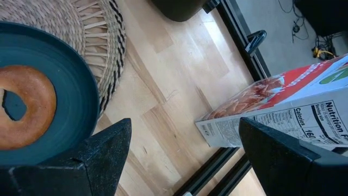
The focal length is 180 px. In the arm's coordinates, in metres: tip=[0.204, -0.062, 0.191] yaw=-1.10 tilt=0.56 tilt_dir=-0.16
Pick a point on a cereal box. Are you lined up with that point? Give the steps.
Cereal box: at (283, 117)
Going straight down, the gripper lands at: (137, 116)
Offset right in the picture ≈ 0.111 m
Offset up in the picture ≈ 0.003 m
Picture right, in the arm's axes = (cos(yaw), sin(yaw)) = (cos(-1.10), sin(-1.10)) = (0.454, -0.891)
Picture up, in the arm's axes = (-sin(yaw), cos(yaw)) = (0.891, 0.454)
Move = offset right × picture right + offset up × picture up = 0.111 × (0.454, -0.891) + 0.003 × (0.891, 0.454) = (0.053, -0.098) m
Goal = tip + move = (0.204, -0.062) + (0.053, -0.098) = (0.257, -0.160) m
Distance to move = √(0.053² + (-0.098)²) = 0.111 m
Lined up (within 0.02 m)? 0.111 ≥ 0.02, so no
